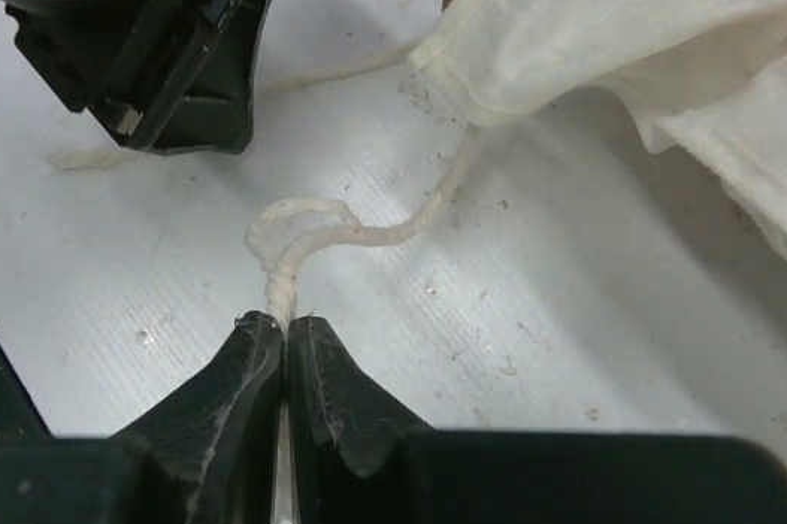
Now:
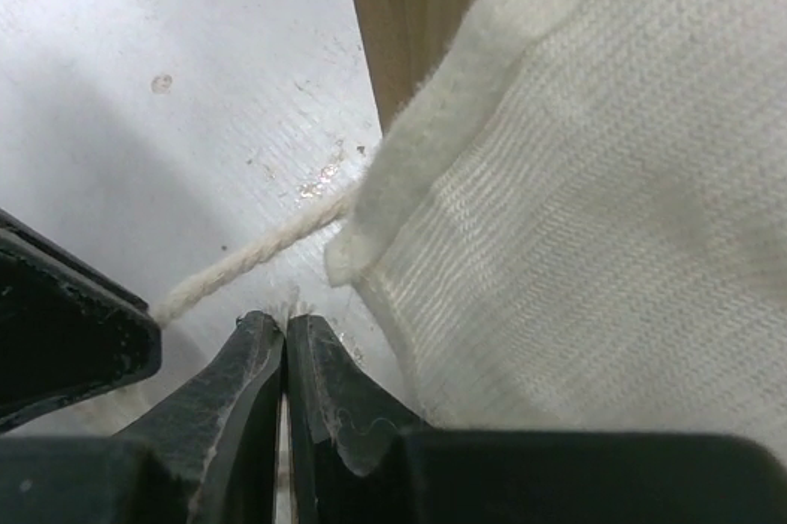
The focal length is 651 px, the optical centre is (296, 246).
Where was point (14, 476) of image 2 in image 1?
on the gripper
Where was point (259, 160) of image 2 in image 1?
out of view
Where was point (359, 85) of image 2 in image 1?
out of view
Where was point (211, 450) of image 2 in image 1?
on the gripper
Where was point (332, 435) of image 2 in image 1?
on the gripper
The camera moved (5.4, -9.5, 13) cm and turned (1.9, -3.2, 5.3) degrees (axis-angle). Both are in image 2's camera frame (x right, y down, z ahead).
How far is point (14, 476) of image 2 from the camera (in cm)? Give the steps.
Match in image 1: it moves with the camera, so can't triangulate
Depth ≈ 3.3 cm
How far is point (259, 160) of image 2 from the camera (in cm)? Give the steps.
Match in image 1: out of view, so can't triangulate
Depth ≈ 19.0 cm
